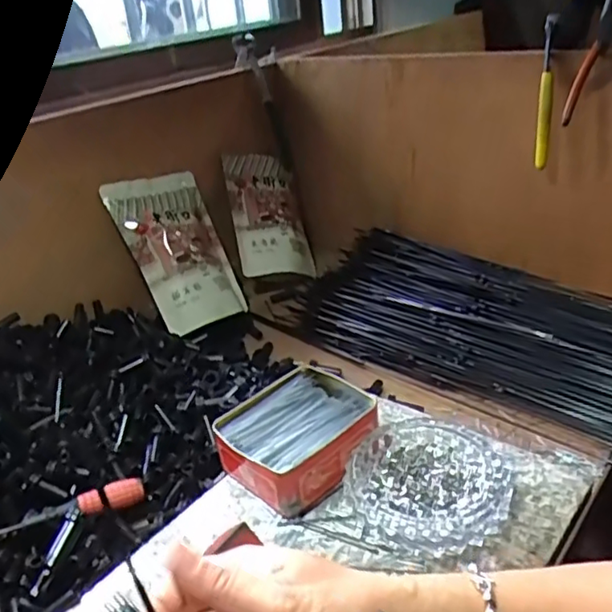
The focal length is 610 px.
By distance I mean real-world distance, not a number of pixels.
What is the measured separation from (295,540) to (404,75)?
23.36 inches

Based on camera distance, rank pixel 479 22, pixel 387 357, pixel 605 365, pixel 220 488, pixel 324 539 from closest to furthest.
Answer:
pixel 324 539
pixel 220 488
pixel 605 365
pixel 387 357
pixel 479 22

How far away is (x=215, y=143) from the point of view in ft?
2.892

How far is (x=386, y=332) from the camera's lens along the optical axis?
2.394ft

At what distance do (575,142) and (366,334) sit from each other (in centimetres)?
33.1

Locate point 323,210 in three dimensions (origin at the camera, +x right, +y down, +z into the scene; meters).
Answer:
(0.029, -0.160, 1.011)

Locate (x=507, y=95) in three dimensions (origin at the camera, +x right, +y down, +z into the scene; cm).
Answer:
(21.7, -22.6, 65.3)

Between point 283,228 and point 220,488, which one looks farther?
point 283,228

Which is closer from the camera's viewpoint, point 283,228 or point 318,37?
point 283,228

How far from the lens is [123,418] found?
58.7 centimetres

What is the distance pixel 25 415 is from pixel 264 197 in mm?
485

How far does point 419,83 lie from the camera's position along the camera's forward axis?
2.543 feet

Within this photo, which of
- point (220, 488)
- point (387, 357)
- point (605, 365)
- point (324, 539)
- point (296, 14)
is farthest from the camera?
point (296, 14)

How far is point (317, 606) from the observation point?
0.259 meters

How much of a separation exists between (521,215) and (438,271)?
17.7 cm

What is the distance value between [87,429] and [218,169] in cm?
44.0

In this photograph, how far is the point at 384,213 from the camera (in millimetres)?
1017

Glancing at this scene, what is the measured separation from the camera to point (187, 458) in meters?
0.560

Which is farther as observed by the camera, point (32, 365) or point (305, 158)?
point (305, 158)

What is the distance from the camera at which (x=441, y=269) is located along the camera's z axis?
813 mm

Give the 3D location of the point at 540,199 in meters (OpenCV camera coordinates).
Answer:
(0.324, -0.147, 0.842)

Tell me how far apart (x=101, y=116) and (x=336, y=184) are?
0.387m

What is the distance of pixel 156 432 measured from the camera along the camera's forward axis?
22.72 inches
